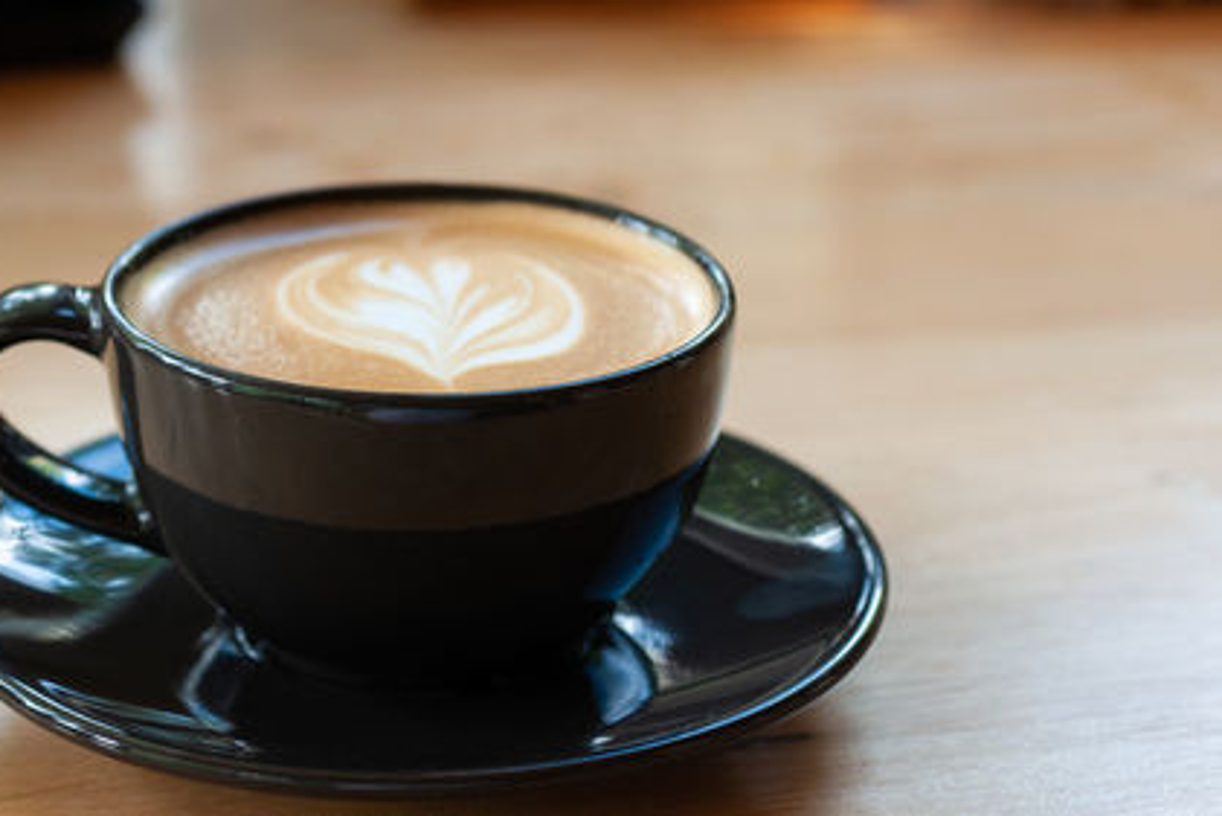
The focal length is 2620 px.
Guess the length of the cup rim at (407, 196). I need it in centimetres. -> ~11.0 centimeters.
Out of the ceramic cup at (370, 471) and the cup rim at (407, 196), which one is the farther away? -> The cup rim.
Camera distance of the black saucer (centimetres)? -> ~40.3 centimeters.
